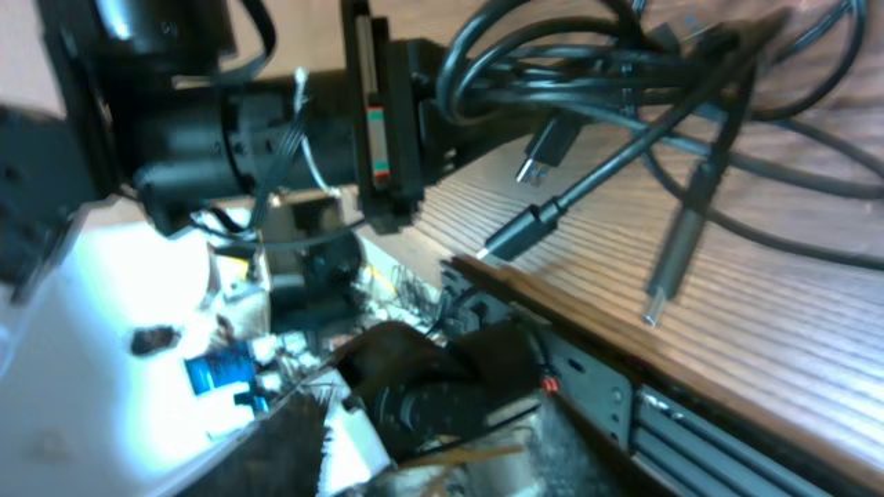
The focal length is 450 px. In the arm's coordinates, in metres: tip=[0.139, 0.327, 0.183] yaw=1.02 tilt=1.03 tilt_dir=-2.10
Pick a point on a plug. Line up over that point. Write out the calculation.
Plug: at (550, 144)
Where the gripper would land: (842, 228)
Offset right in the picture ≈ -0.085 m
Offset up in the picture ≈ 0.028 m
Picture right, in the arm's axes = (cos(yaw), sin(yaw)) = (cos(1.02), sin(1.02)) = (0.523, 0.852)
Picture up, in the arm's axes = (-sin(yaw), cos(yaw)) = (-0.852, 0.523)
Move = offset right × picture right + offset up × picture up = -0.085 × (0.523, 0.852) + 0.028 × (-0.852, 0.523) = (-0.068, -0.058) m
Goal = tip + move = (0.139, 0.327) + (-0.068, -0.058) = (0.071, 0.269) m
Length of the move = √((-0.068)² + (-0.058)²) = 0.089 m
Lined up already (within 0.02 m)? 0.089 ≥ 0.02, so no
